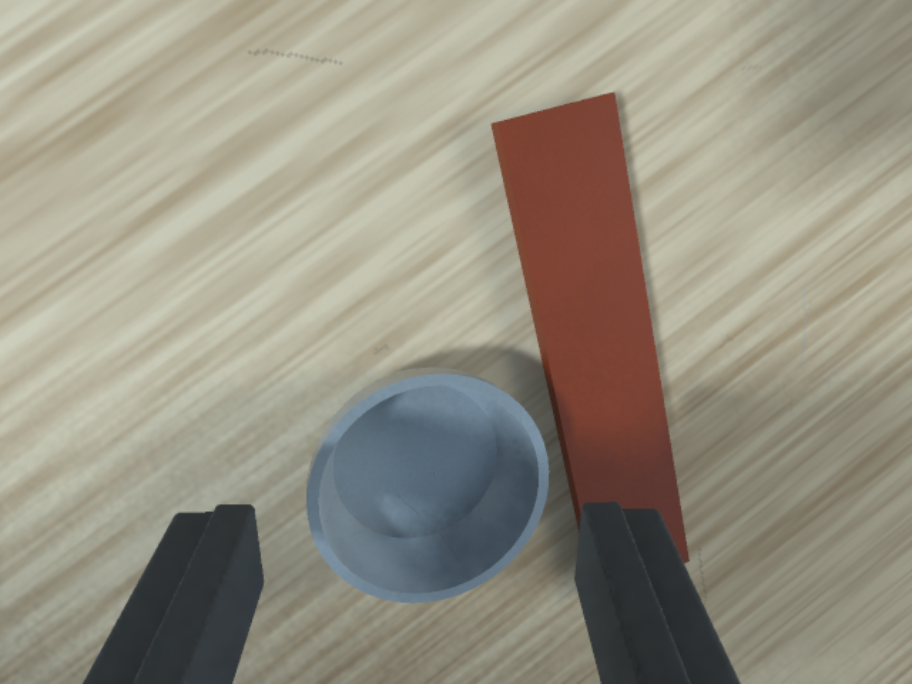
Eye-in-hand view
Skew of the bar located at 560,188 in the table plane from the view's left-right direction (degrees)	76
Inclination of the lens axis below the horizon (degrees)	69
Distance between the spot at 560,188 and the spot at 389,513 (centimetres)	9.0
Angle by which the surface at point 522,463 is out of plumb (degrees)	14
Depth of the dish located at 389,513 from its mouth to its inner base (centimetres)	1.7
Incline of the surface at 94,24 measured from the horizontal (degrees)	0
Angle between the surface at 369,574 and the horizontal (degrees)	84
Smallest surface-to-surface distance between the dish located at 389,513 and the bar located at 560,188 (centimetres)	1.2
